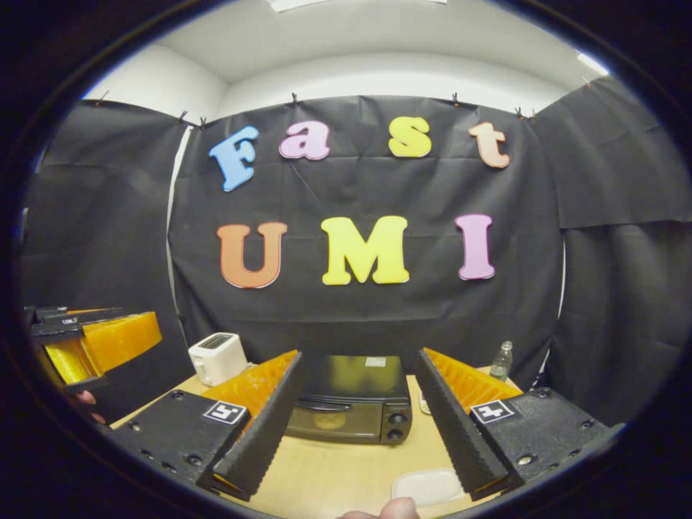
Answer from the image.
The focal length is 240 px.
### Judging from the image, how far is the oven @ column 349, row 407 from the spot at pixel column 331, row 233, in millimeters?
~732 mm

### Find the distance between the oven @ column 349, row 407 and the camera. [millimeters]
Its depth is about 354 mm.

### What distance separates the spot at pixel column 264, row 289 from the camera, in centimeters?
Somewhere near 90.6 cm.

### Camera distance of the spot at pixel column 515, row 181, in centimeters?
Roughly 78.9 cm from the viewpoint.

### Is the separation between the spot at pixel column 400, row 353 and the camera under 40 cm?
No

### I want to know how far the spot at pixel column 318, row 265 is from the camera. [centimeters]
That's 92.8 cm.

